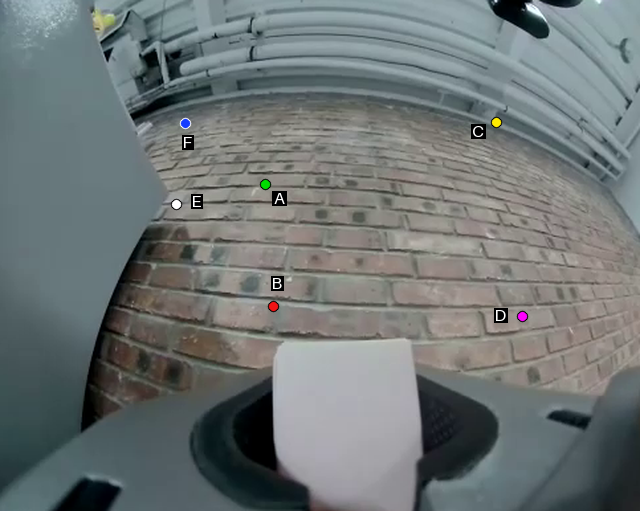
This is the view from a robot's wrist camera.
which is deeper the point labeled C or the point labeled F Probably the point labeled C.
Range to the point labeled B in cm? Depth: 32.8 cm.
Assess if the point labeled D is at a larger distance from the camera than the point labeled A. no
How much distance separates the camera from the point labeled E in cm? Somewhere near 48.3 cm.
